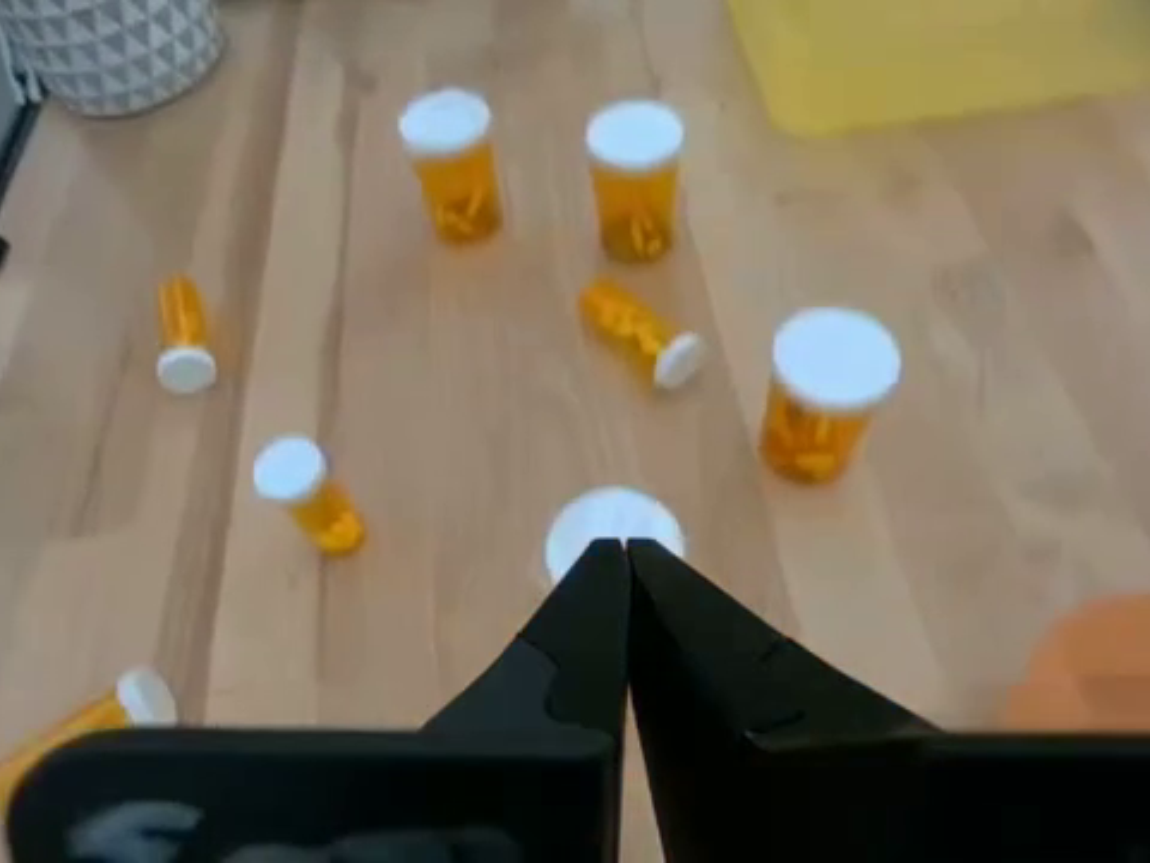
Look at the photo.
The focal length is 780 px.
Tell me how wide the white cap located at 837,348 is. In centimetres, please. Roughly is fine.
Best guess: 4 centimetres.

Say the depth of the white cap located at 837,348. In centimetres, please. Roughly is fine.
Its depth is about 28 centimetres.

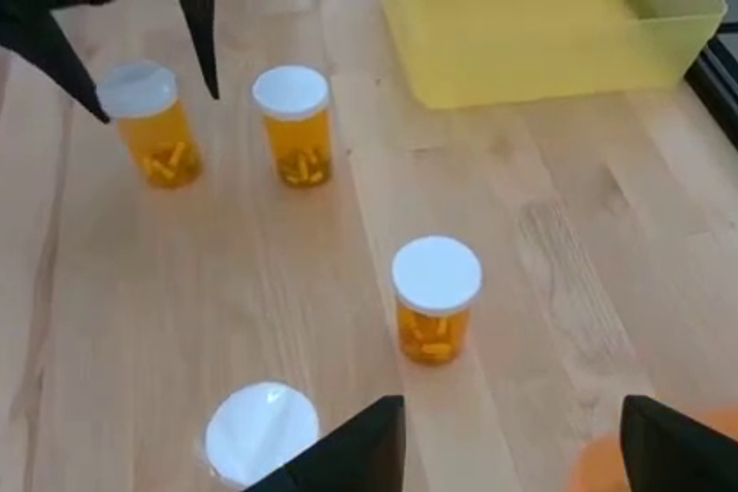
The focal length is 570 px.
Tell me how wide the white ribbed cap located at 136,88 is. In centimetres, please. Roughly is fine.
Best guess: 4 centimetres.

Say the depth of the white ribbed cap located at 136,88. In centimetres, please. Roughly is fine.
Its depth is about 33 centimetres.

